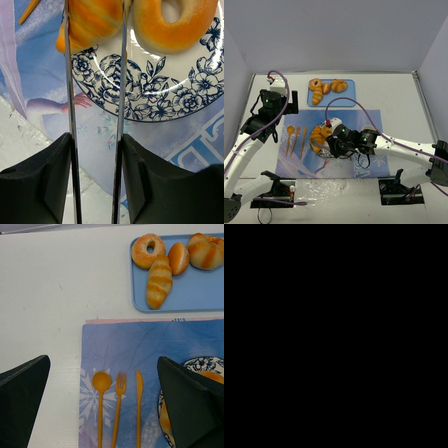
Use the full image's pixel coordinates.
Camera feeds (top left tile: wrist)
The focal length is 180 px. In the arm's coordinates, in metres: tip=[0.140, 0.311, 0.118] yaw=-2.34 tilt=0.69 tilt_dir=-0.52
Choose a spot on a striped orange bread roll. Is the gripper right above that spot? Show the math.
Striped orange bread roll: pixel (93, 18)
Where the gripper would land: (111, 114)
Offset right in the image ≈ -0.011 m
Offset up in the image ≈ 0.102 m
Image right, in the arm's axes = (cos(yaw), sin(yaw)) = (cos(-2.34), sin(-2.34)) = (-0.696, -0.718)
Image up, in the arm's axes = (-sin(yaw), cos(yaw)) = (0.718, -0.696)
Move = offset right × image right + offset up × image up = -0.011 × (-0.696, -0.718) + 0.102 × (0.718, -0.696) = (0.081, -0.063) m
Goal = tip + move = (0.140, 0.311) + (0.081, -0.063) = (0.221, 0.248) m
Length of the move = √(0.081² + (-0.063)²) = 0.103 m
Lined up (within 0.02 m)? 0.103 ≥ 0.02, so no
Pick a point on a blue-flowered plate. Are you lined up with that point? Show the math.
Blue-flowered plate: pixel (144, 91)
Where the gripper would land: (111, 114)
Offset right in the image ≈ 0.040 m
Offset up in the image ≈ 0.028 m
Image right, in the arm's axes = (cos(yaw), sin(yaw)) = (cos(-2.34), sin(-2.34)) = (-0.696, -0.718)
Image up, in the arm's axes = (-sin(yaw), cos(yaw)) = (0.718, -0.696)
Move = offset right × image right + offset up × image up = 0.040 × (-0.696, -0.718) + 0.028 × (0.718, -0.696) = (-0.008, -0.048) m
Goal = tip + move = (0.140, 0.311) + (-0.008, -0.048) = (0.132, 0.263) m
Length of the move = √((-0.008)² + (-0.048)²) = 0.049 m
Lined up (within 0.02 m)? 0.049 ≥ 0.02, so no
